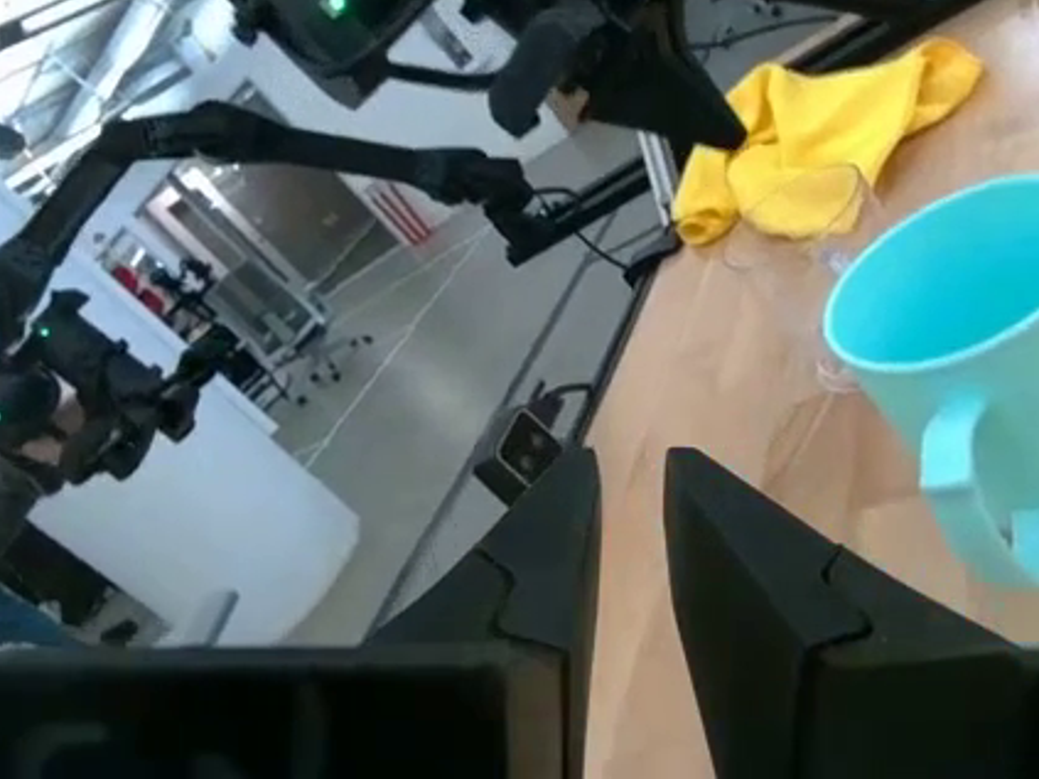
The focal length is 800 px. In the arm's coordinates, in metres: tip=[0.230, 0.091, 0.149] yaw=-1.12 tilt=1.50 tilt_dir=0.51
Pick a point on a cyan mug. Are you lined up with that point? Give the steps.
Cyan mug: at (1018, 362)
Spot straight below the gripper: below the picture
Offset right in the picture ≈ 0.066 m
Offset up in the picture ≈ 0.097 m
Picture right, in the arm's axes = (cos(yaw), sin(yaw)) = (cos(-1.12), sin(-1.12)) = (0.436, -0.900)
Picture up, in the arm's axes = (-sin(yaw), cos(yaw)) = (0.900, 0.436)
Move = offset right × picture right + offset up × picture up = 0.066 × (0.436, -0.900) + 0.097 × (0.900, 0.436) = (0.116, -0.017) m
Target = tip + move = (0.230, 0.091) + (0.116, -0.017) = (0.346, 0.074) m
Distance to move = √(0.116² + (-0.017)²) = 0.117 m
Lined up (within 0.02 m)? 0.117 ≥ 0.02, so no
